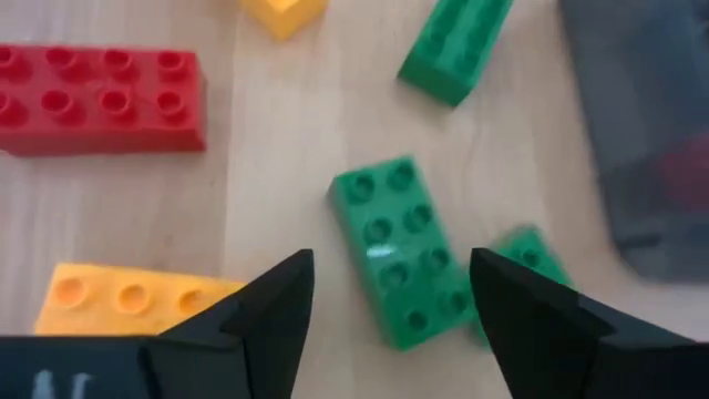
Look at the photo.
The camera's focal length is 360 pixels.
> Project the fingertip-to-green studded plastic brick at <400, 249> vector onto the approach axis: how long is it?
approximately 1.4 cm
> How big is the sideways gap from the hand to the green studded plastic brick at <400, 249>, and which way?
0.4 cm right
